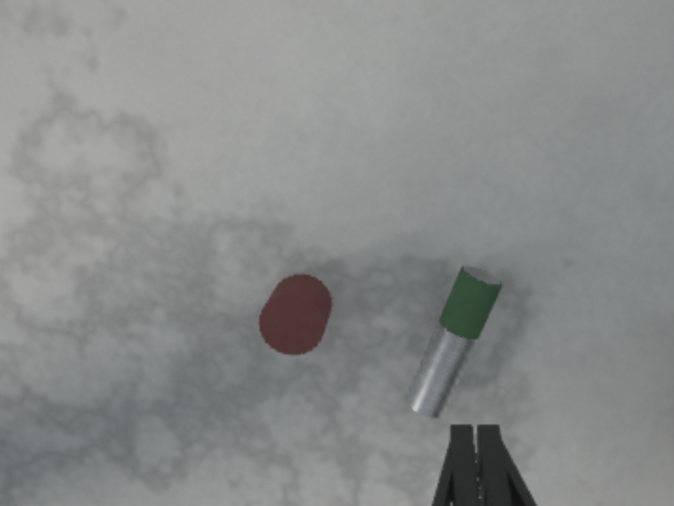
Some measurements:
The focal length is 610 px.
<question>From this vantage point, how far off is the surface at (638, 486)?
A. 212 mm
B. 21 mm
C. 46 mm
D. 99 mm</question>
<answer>A.</answer>
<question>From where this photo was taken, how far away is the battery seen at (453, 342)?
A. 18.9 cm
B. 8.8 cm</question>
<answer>A.</answer>
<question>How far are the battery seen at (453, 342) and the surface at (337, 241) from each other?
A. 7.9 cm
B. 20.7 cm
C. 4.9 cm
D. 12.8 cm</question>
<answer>C.</answer>
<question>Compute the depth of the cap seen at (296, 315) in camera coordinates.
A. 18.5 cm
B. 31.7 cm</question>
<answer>A.</answer>
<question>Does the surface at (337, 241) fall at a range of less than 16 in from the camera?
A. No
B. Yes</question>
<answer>B.</answer>
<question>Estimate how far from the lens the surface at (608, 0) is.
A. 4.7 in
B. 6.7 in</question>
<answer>B.</answer>
